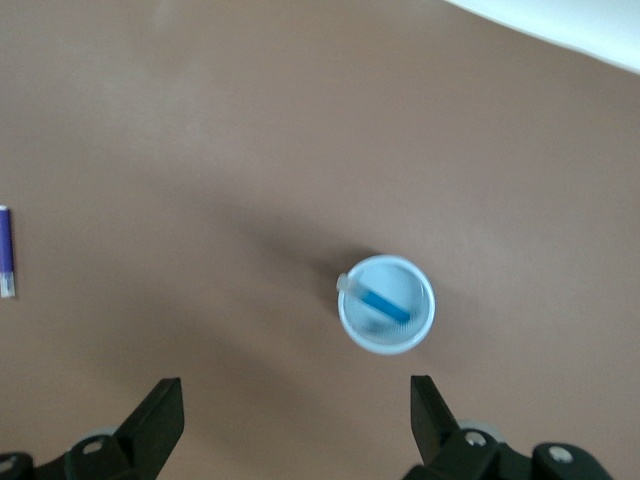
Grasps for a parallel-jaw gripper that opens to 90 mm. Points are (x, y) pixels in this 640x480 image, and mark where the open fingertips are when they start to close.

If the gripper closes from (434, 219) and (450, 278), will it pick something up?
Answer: No

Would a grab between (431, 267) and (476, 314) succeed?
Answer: No

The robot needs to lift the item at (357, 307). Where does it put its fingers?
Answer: [[349, 262], [368, 351]]

